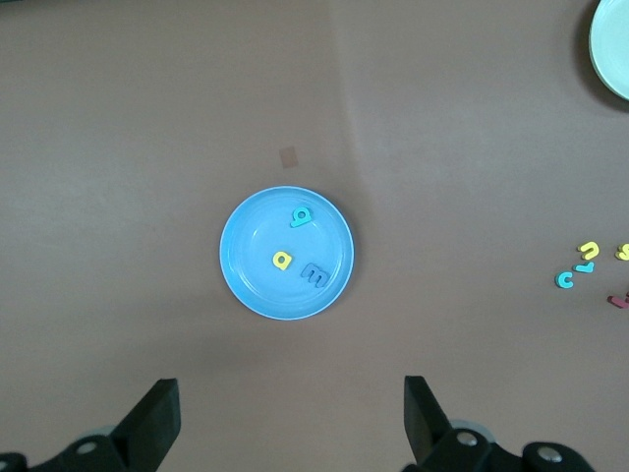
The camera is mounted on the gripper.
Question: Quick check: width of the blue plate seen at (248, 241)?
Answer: Approximately 7.8 in.

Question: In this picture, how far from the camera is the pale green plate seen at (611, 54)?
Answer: I'd estimate 21.4 in.

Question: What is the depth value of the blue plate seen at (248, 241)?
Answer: About 22.5 in from the camera.

